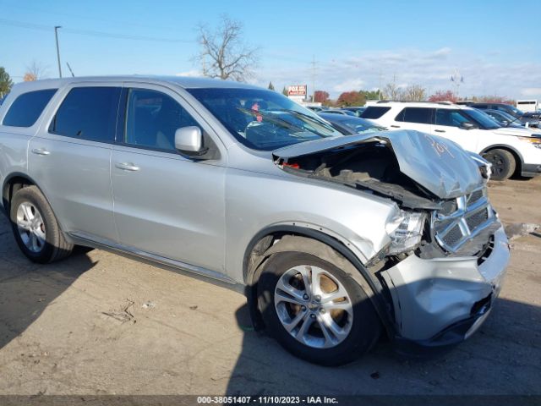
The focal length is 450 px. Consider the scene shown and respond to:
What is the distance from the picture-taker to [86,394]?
2.80 metres

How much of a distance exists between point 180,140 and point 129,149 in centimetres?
83

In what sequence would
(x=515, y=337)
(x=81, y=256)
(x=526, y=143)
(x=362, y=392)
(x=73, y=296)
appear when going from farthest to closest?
(x=526, y=143)
(x=81, y=256)
(x=73, y=296)
(x=515, y=337)
(x=362, y=392)

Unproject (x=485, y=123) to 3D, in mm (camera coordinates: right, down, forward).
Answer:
(5206, -1913, 10844)

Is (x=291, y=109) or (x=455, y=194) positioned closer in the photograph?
(x=455, y=194)

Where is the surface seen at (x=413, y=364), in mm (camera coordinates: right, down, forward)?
(989, 1111, 3092)

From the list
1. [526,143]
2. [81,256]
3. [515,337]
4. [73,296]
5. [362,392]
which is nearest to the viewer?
[362,392]

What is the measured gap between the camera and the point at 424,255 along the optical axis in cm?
268

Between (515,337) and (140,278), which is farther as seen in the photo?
(140,278)

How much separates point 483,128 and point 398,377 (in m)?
9.29

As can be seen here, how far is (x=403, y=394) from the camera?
2764mm

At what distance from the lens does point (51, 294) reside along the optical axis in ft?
13.7

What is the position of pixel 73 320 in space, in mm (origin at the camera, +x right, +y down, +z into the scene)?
(-1628, 970, 3713)

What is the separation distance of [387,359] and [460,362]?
1.62 ft

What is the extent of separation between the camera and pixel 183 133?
127 inches

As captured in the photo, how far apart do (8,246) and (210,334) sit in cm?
355

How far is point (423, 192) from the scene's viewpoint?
115 inches

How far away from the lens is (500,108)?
23750 millimetres

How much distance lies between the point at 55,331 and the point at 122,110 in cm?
195

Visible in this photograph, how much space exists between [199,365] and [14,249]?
11.8 ft

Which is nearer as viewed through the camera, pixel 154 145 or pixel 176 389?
pixel 176 389

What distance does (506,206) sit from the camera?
25.3 feet

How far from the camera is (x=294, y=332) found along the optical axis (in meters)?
3.10
